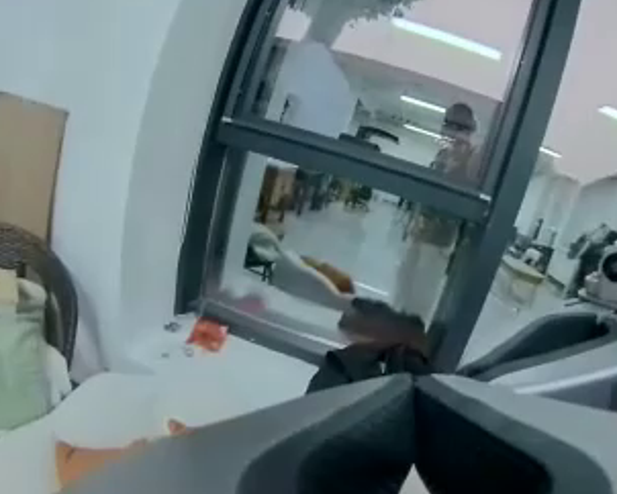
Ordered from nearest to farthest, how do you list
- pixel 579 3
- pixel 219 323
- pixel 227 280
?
1. pixel 579 3
2. pixel 219 323
3. pixel 227 280

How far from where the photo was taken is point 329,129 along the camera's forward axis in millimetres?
899

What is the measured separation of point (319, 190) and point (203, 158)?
15.43 inches

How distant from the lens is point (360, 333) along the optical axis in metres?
1.173

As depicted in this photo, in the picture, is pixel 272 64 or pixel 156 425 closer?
pixel 156 425

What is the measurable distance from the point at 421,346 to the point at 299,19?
1.174 meters

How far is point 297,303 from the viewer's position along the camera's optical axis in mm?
1249

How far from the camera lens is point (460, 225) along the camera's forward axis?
0.901 meters

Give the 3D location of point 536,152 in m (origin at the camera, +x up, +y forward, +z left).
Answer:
(0.262, 0.650, -0.598)

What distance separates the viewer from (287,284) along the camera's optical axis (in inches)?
49.27

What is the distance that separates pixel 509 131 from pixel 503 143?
1.59 inches

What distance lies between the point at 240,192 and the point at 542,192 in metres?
1.072

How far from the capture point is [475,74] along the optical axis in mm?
718

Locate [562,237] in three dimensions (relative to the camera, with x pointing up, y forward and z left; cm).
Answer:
(2.1, 73.7, -77.6)

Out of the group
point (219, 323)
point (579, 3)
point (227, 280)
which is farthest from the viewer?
point (227, 280)

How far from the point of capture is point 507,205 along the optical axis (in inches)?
27.89

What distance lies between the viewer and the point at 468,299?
0.799 meters

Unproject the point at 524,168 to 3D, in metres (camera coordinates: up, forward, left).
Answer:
(0.216, 0.672, -0.567)

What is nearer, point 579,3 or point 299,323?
point 579,3

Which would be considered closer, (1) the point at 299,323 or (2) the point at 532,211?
(2) the point at 532,211

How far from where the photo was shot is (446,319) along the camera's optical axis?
2.891 ft

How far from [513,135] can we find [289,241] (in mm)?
856

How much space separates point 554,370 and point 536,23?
100.6cm
